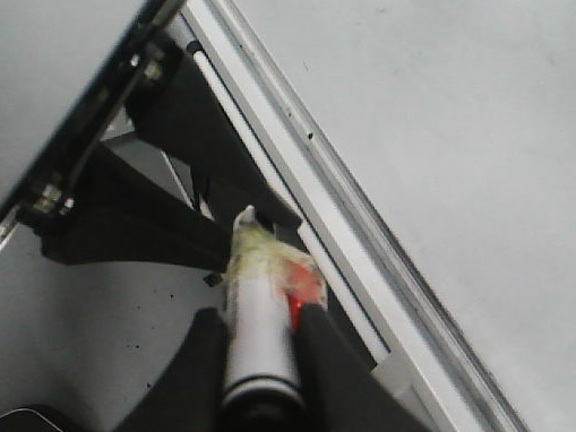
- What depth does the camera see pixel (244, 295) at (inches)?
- About 4.5 in
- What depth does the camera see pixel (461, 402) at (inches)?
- About 11.5 in
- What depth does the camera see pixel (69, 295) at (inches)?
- About 45.0 in
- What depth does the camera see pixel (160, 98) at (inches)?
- About 5.6 in
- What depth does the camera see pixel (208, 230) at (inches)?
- About 6.9 in
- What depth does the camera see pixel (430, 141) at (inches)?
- About 8.8 in
